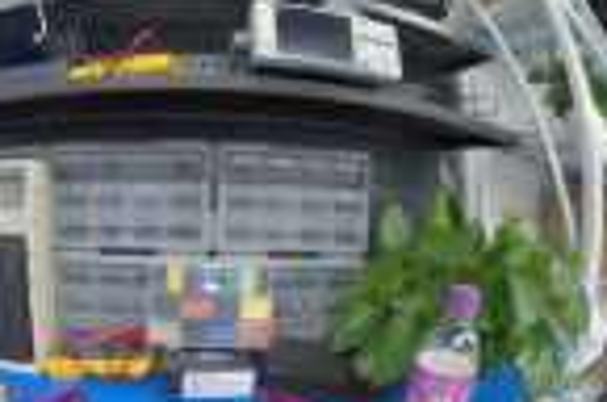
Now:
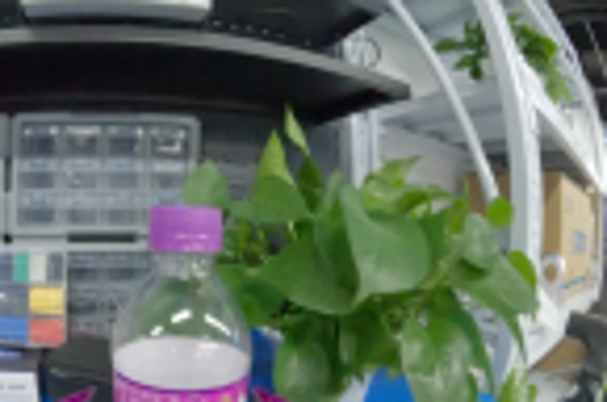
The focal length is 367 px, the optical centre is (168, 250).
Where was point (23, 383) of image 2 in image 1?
[241, 380]
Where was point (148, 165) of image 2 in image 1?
[333, 194]
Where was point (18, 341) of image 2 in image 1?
[229, 343]
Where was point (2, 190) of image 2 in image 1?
[208, 211]
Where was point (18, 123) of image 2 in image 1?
[223, 151]
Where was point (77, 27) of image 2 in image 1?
[299, 81]
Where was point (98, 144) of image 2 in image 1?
[294, 174]
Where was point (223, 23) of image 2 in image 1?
hidden
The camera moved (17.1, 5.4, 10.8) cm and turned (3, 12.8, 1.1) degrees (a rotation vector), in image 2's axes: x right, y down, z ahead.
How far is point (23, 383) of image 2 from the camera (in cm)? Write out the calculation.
Same point in image 1: (241, 380)
Lens distortion: too large to triangulate
Estimated depth ≈ 39.2 cm
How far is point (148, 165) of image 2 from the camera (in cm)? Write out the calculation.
Same point in image 1: (333, 194)
Lens distortion: too large to triangulate
Estimated depth ≈ 51.4 cm
